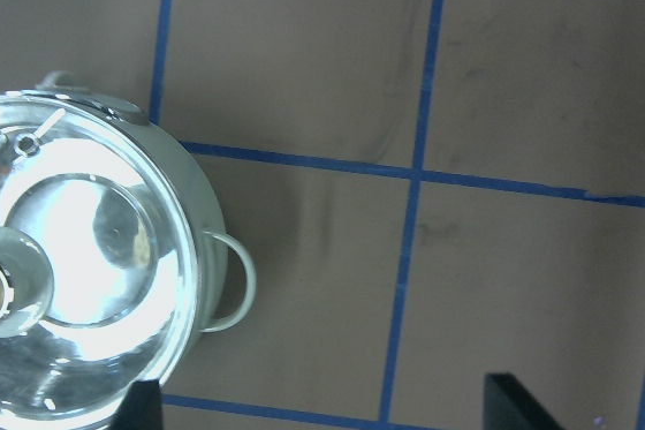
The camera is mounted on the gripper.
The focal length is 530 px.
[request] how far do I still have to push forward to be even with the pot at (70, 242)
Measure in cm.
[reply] It's 28.2 centimetres.
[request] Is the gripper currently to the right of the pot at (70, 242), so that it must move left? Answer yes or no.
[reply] yes
